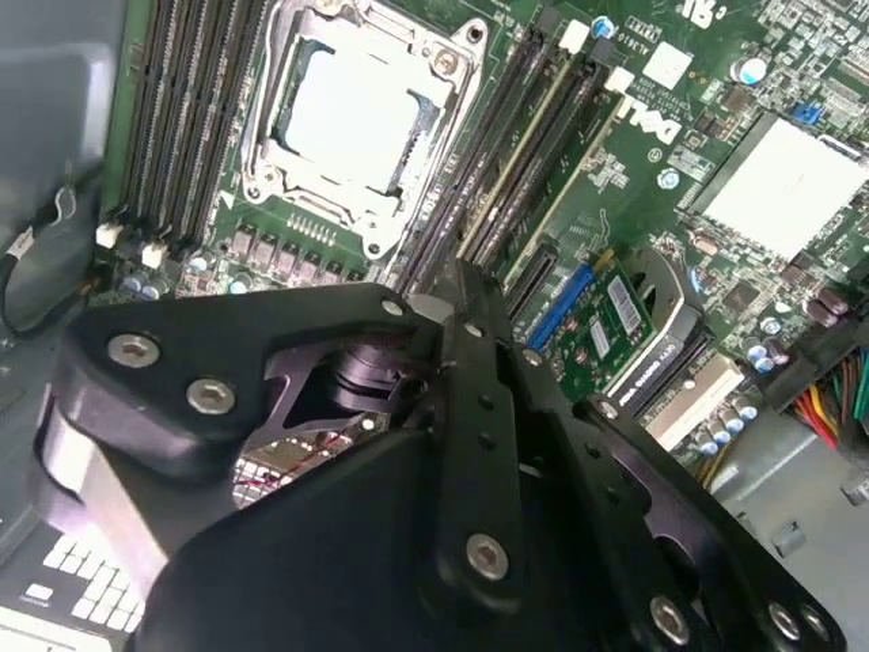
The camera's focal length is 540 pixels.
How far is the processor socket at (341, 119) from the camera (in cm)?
20.7
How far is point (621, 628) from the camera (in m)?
0.06
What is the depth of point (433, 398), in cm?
9.7
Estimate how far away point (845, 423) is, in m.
0.21
